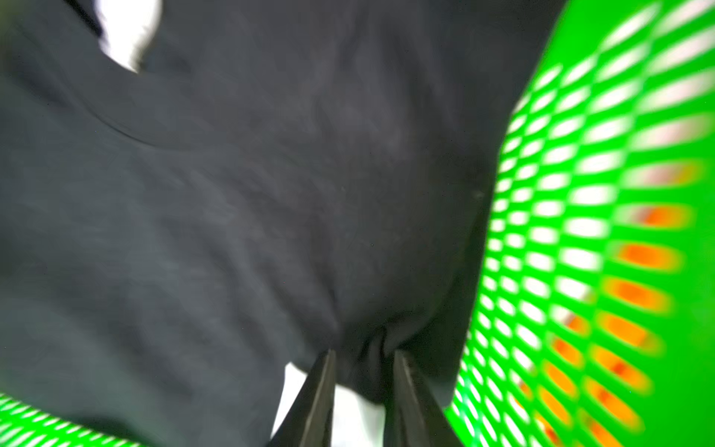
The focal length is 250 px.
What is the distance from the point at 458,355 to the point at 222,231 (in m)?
0.116

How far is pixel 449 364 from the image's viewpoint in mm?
112

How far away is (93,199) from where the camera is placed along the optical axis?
0.109 m

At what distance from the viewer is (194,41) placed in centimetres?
10.4

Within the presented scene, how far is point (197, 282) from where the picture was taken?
10.9 centimetres

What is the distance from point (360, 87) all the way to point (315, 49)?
0.023 metres

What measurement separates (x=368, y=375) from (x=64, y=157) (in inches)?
6.18

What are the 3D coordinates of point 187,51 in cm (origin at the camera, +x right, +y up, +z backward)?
(-7.3, 6.7, -10.5)

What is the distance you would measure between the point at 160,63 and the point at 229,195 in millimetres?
61

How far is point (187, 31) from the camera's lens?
0.104 meters

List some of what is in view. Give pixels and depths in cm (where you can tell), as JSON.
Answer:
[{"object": "green basket", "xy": [580, 232]}, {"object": "black t-shirt", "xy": [232, 194], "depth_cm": 10.6}]

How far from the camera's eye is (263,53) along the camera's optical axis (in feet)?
0.332

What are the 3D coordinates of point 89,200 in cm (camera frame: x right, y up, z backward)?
(-11.8, 0.9, -10.9)

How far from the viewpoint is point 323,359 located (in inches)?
3.47

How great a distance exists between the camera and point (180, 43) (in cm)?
10.5
